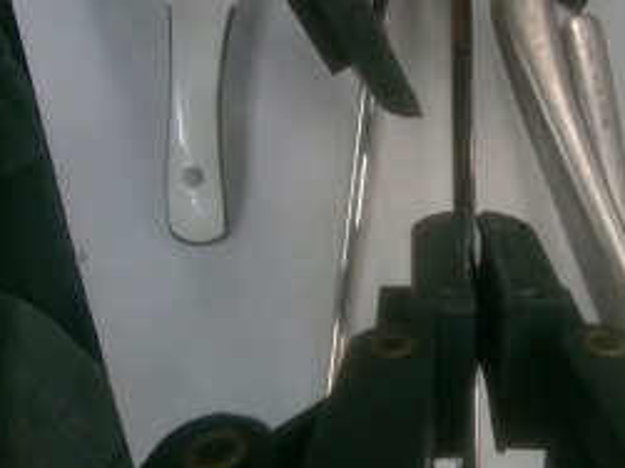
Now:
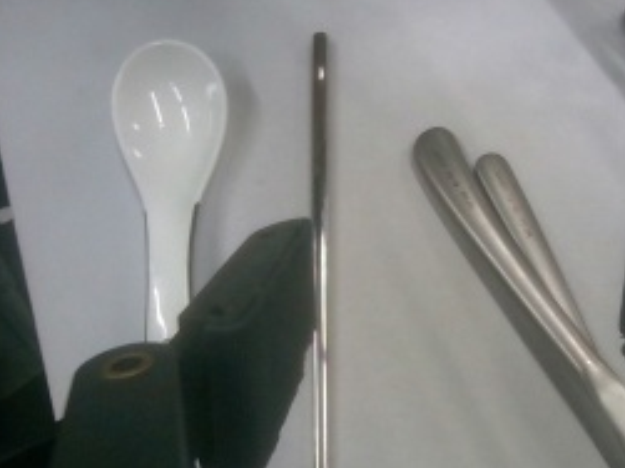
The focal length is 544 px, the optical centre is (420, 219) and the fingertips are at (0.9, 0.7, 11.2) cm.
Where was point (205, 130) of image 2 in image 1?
out of view
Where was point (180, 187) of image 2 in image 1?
out of view
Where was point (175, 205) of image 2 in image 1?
[205, 8]
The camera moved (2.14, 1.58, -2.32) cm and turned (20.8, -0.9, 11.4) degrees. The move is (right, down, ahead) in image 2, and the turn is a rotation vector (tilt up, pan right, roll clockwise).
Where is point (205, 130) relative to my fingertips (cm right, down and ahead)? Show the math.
In image 1: out of view, so can't triangulate
Depth by eye ~ 20.1 cm
Right of the camera = (x - centre x) * depth / focal length = (205 - 420) * 20.1 / 544 = -7.9 cm
Down from the camera = (y - centre y) * depth / focal length = (130 - 219) * 20.1 / 544 = -3.3 cm
From the fingertips = (right, down, depth) - fingertips = (-7.9, -3.3, 20.1) - (0.9, 0.7, 11.2) = (-8.8, -4.0, 8.9) cm
Between the fingers? no
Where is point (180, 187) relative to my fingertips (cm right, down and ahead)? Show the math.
In image 1: out of view, so can't triangulate
Depth by eye ~ 19.3 cm
Right of the camera = (x - centre x) * depth / focal length = (180 - 420) * 19.3 / 544 = -8.5 cm
Down from the camera = (y - centre y) * depth / focal length = (187 - 219) * 19.3 / 544 = -1.1 cm
From the fingertips = (right, down, depth) - fingertips = (-8.5, -1.1, 19.3) - (0.9, 0.7, 11.2) = (-9.4, -1.8, 8.1) cm
Between the fingers? no
